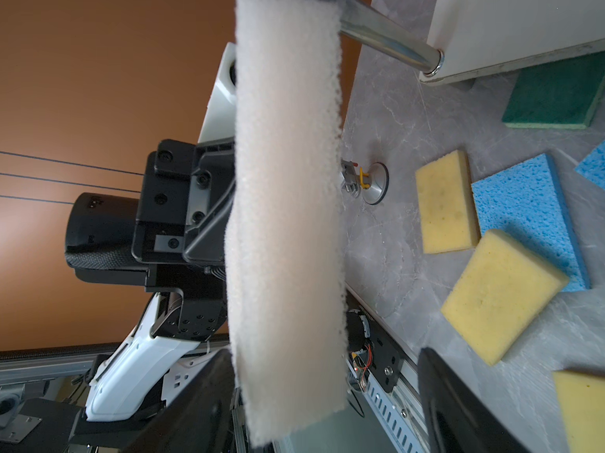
> For the pale sponge seen at column 509, row 283, what's the left/right correction for the gripper?
The TCP must translate sideways to align with the pale sponge seen at column 509, row 283, by 17.6 centimeters right.
> Is the dark green sponge seen at column 558, row 89 right of the gripper or left of it?
To center on the dark green sponge seen at column 558, row 89, the arm must translate right.
> So how far away from us is the dark green sponge seen at column 558, row 89 in this picture?
The camera is separated from the dark green sponge seen at column 558, row 89 by 24.2 centimeters.
